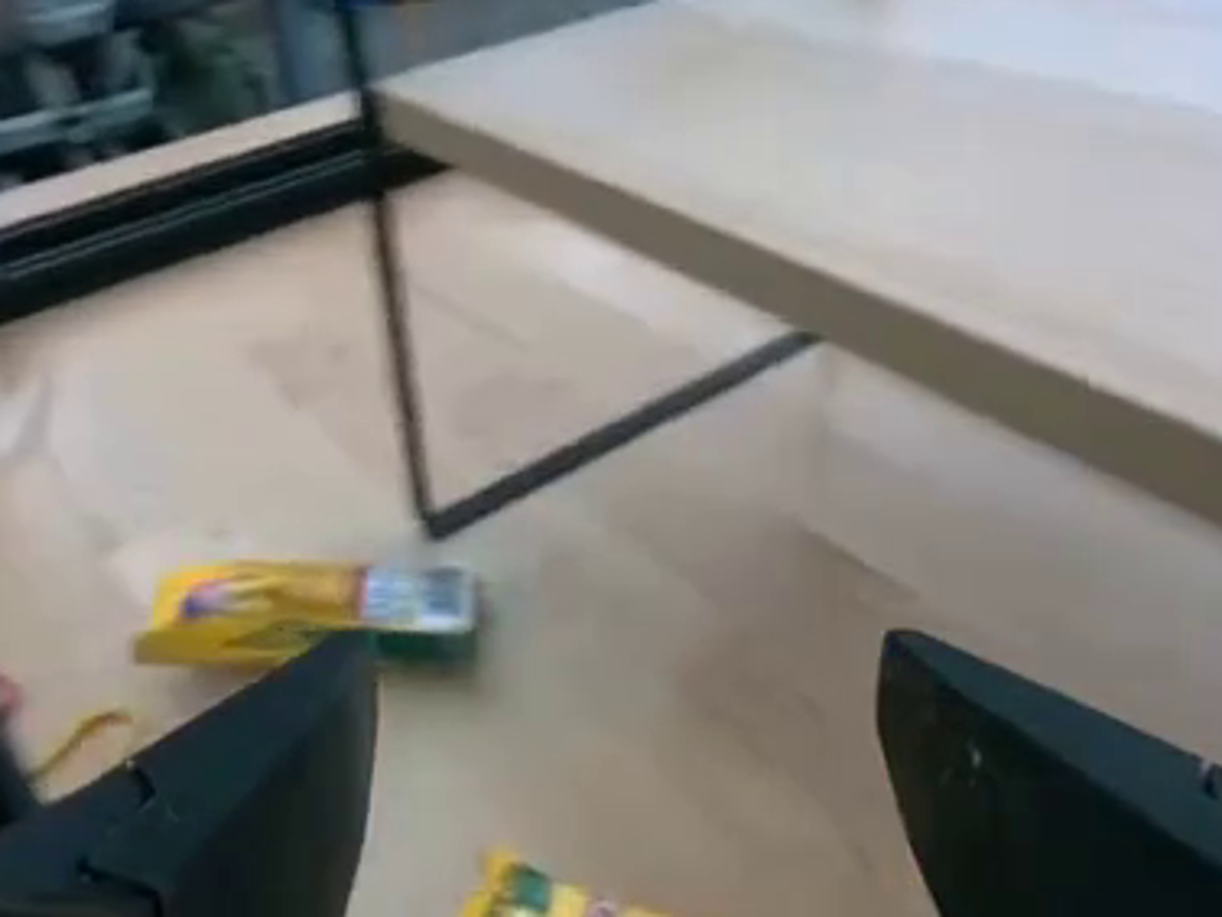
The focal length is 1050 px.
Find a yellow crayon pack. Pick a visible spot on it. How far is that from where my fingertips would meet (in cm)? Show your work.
Where the fingertips would meet: pixel (624, 671), depth ≈ 10.9 cm
Yellow crayon pack: pixel (245, 612), depth ≈ 29.6 cm
Forward = object depth - fingertip depth = 29.6 - 10.9 = 18.7 cm
Right of the fingertips ≈ -8.9 cm
Down from the fingertips ≈ 1.6 cm
Distance = √(forward² + right² + down²) = √(18.7² + (-8.9)² + 1.6²) = 20.8 cm
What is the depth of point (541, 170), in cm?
22.5
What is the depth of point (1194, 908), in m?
0.06
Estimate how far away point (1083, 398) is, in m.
0.14
